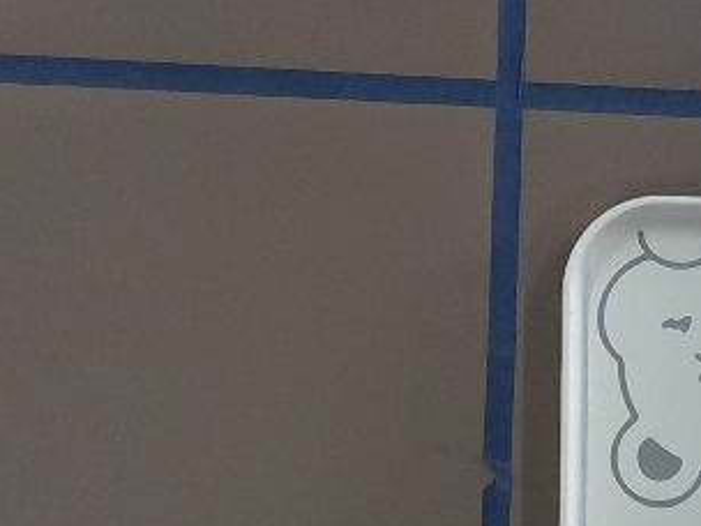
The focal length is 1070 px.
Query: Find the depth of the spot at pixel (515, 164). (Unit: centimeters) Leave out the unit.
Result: 38.2
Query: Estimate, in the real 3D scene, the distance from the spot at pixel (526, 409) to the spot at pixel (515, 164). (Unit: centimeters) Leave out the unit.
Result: 8.8
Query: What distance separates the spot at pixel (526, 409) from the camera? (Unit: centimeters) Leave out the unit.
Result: 37.7
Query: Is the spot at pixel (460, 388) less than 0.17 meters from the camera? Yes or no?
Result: No
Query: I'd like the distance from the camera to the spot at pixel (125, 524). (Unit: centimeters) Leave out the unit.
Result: 37.8
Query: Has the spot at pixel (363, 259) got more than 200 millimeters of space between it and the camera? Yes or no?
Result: Yes
